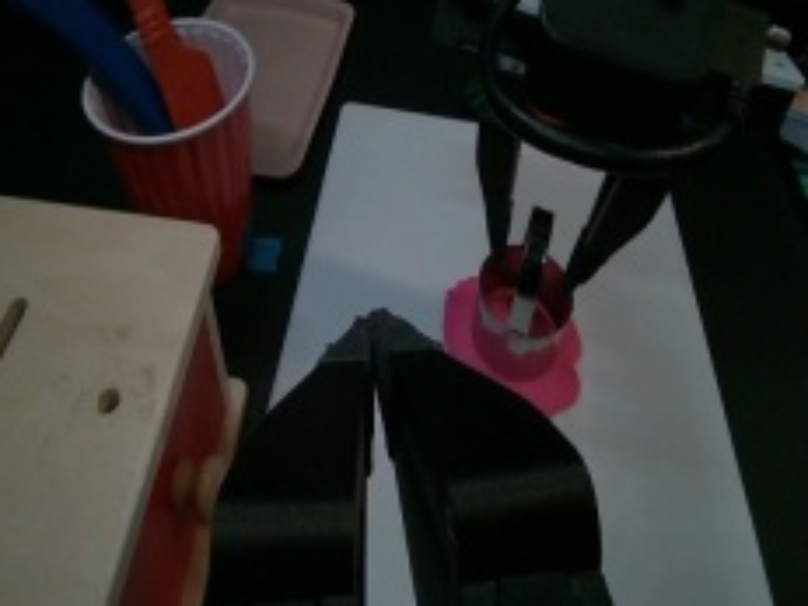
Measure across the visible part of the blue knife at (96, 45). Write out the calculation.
Physical span ≈ 2.6 cm
Edge pixels: (84, 58), (117, 27)
Span in the image = sqrt((117 - 84)^2 + (58 - 27)^2) = 45 px
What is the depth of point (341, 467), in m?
0.078
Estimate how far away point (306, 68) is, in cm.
50.7
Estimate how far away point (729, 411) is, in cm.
32.4
